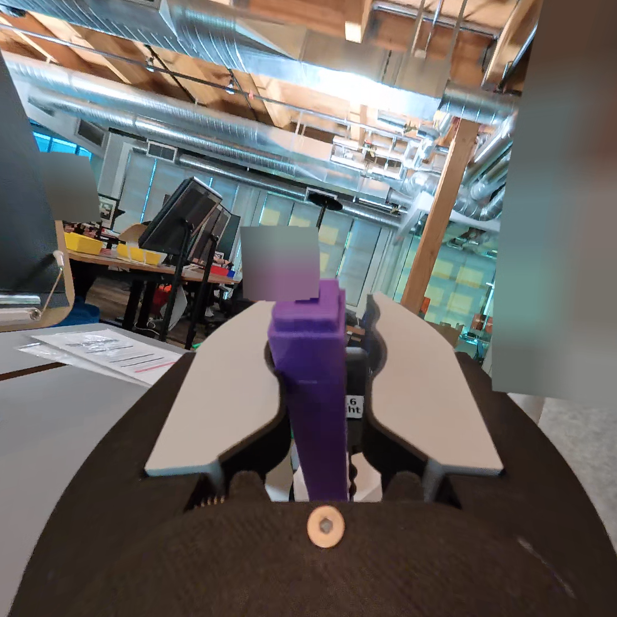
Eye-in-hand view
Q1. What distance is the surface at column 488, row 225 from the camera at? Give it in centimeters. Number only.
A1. 413.6

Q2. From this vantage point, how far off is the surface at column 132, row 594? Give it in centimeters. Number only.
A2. 4.4

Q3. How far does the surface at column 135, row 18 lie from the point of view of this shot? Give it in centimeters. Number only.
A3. 265.3

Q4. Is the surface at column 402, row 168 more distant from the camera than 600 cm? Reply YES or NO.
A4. NO

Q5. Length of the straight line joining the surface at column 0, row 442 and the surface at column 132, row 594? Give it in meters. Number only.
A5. 0.454

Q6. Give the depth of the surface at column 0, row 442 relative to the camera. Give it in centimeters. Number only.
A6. 36.1

